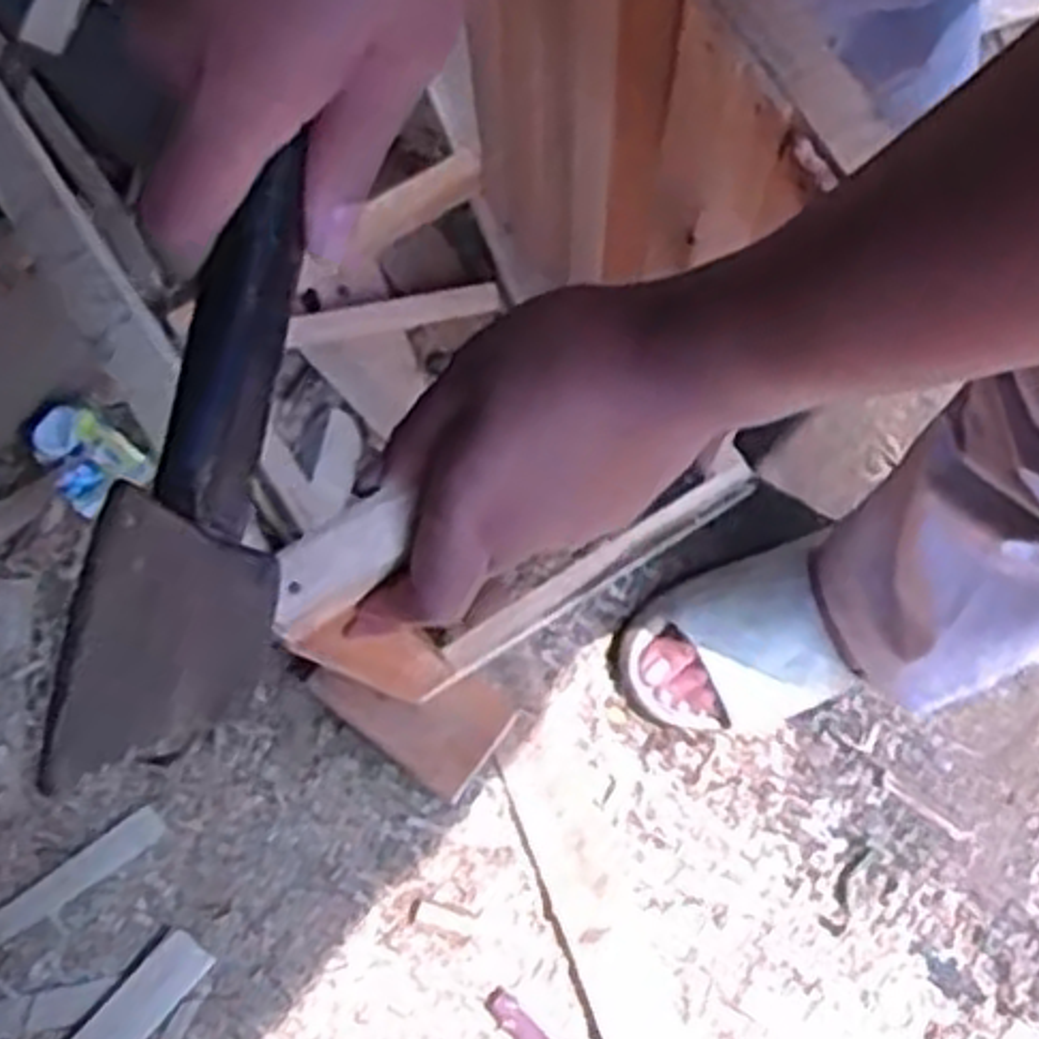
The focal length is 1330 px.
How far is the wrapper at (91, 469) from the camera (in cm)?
104.1
